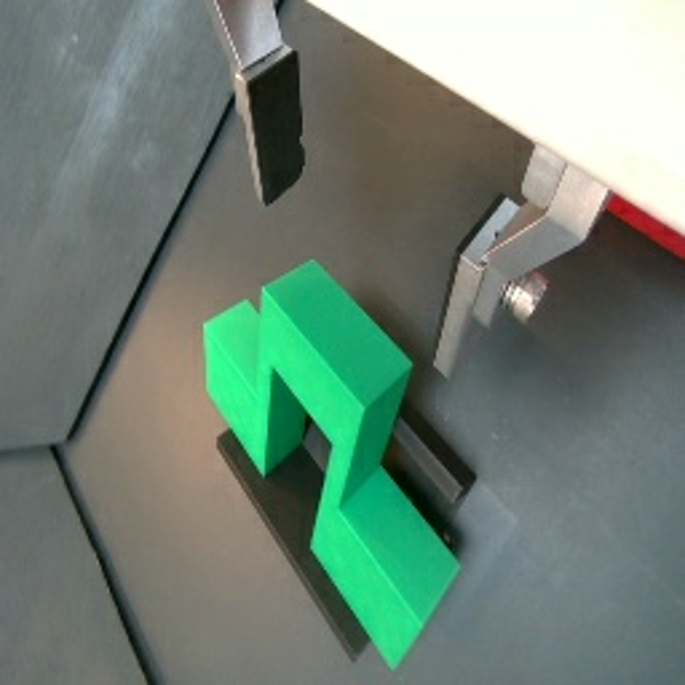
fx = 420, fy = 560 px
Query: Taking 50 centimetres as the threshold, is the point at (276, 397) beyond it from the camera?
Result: no
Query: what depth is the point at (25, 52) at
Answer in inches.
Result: 11.6 inches
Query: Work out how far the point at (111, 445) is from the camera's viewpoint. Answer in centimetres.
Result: 34.6 centimetres
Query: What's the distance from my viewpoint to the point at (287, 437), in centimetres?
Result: 24.1 centimetres
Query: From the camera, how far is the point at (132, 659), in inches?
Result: 11.7 inches
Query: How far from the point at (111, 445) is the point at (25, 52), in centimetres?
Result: 22.8 centimetres
